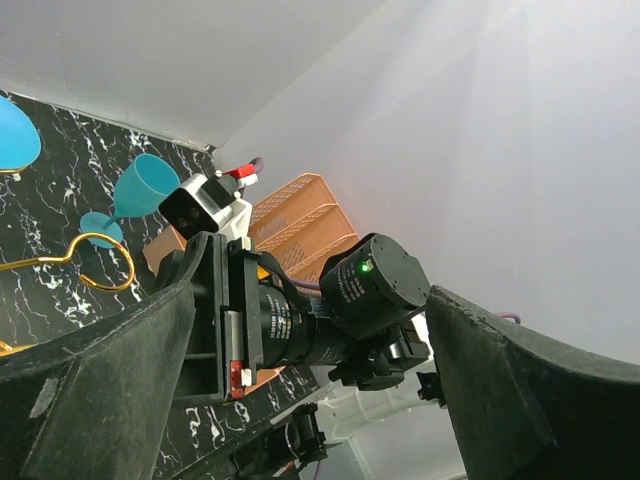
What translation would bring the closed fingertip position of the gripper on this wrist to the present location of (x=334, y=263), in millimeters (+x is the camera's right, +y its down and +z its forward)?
(19, -3, 156)

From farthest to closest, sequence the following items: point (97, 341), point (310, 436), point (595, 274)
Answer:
point (595, 274), point (310, 436), point (97, 341)

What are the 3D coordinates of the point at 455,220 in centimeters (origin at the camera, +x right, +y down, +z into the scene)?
(30.1, -4.7, 82.7)

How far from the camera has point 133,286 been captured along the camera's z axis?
66.8 centimetres

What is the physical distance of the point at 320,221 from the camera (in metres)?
0.910

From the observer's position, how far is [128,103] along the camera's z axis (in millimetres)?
874

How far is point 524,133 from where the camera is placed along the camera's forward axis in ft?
2.499

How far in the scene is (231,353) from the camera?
21.9cm

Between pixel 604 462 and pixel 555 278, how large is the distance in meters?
0.794

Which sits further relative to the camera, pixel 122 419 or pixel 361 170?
pixel 361 170

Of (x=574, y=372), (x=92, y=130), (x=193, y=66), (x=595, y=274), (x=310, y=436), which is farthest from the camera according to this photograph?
(x=193, y=66)

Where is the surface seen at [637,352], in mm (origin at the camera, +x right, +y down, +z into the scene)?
(572, 193, 682)

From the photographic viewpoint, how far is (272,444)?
2.246 feet

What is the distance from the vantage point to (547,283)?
743 mm

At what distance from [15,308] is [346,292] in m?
0.476

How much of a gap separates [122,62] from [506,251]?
859 millimetres

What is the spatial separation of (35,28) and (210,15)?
309mm

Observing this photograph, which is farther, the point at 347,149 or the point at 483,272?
the point at 347,149

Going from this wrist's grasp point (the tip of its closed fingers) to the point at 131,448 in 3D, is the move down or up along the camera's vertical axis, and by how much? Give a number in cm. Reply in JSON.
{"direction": "down", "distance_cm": 3.4}

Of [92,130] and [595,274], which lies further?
[92,130]

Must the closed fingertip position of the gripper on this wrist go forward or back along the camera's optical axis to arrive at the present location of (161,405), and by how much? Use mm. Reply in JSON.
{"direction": "back", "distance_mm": 31}

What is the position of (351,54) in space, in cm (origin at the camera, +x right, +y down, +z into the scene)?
(9.6, -46.7, 96.9)

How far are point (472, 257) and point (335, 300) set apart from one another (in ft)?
2.048

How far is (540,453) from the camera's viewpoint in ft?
0.240

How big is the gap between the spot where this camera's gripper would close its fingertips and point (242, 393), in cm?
10.1

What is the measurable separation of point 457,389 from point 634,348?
0.787 meters

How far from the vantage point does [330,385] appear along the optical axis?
0.973 meters
